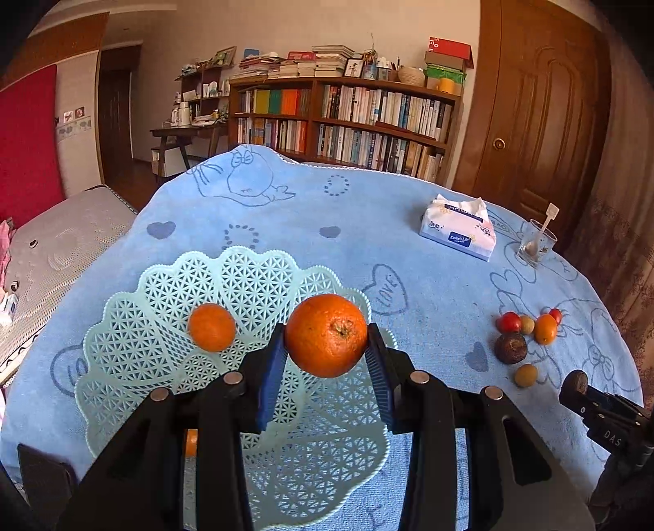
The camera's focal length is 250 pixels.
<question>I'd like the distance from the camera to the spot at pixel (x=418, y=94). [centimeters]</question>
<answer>98.6 centimeters from the camera.</answer>
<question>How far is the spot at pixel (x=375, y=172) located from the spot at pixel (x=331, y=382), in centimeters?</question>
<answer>approx 46.7 centimeters</answer>
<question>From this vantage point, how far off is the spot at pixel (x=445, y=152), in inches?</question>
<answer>Roughly 41.4 inches.</answer>
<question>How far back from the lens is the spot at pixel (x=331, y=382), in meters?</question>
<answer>It's about 0.174 meters away.</answer>
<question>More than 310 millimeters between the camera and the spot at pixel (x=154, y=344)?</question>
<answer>no</answer>
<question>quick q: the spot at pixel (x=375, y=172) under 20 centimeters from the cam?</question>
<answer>no</answer>
